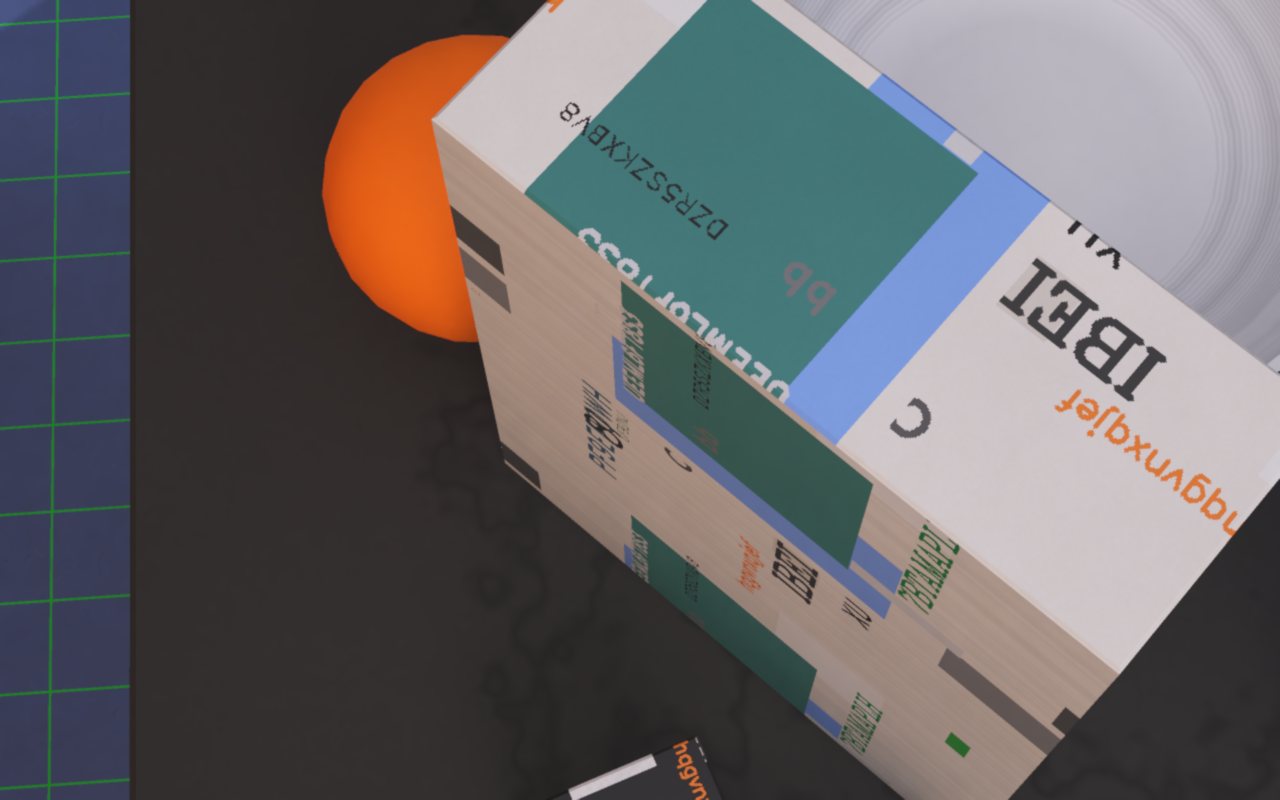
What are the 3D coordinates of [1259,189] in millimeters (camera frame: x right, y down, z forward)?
(161, -55, 612)

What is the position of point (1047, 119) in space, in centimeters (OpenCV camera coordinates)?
(10.8, -7.5, 62.6)

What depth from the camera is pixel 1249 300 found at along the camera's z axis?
595 mm

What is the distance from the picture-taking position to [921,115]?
15.97 inches

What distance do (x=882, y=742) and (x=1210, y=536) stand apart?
0.17 m

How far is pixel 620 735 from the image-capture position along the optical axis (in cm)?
57.8

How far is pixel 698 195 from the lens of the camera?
1.316 ft

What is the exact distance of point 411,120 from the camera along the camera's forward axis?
0.56 meters

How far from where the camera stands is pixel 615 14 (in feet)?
1.35

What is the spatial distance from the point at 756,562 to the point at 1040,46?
209 millimetres

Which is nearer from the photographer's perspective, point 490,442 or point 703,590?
point 703,590

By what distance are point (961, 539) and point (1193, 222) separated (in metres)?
0.26

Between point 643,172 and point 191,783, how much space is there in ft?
0.80

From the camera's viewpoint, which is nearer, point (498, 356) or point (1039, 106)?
point (498, 356)

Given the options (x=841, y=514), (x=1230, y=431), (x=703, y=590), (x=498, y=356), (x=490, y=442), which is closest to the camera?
(x=1230, y=431)

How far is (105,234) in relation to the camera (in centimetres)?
158.9

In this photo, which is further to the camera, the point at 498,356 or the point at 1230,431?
the point at 498,356

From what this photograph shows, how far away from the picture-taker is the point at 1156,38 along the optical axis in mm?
633

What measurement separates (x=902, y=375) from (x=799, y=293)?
22mm

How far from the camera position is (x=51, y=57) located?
163.2cm

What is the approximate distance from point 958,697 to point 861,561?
0.146 feet

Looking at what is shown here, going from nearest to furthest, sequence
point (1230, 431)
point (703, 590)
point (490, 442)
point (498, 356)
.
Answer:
point (1230, 431)
point (498, 356)
point (703, 590)
point (490, 442)

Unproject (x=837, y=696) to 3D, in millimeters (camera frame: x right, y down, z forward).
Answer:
(45, 67, 536)
